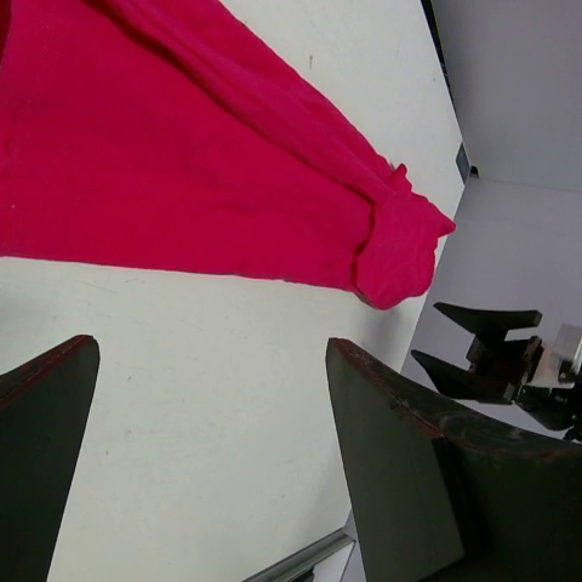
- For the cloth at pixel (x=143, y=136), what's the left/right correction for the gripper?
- 4.4cm left
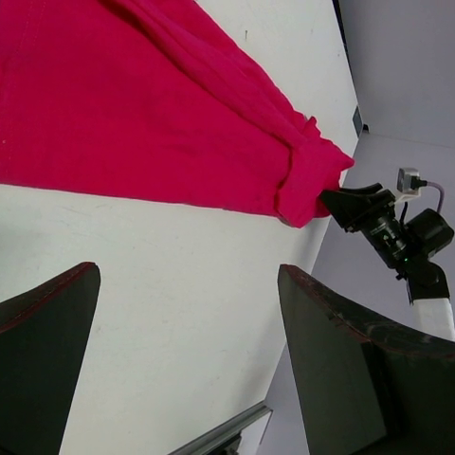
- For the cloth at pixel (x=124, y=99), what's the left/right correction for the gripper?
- 5.2cm left
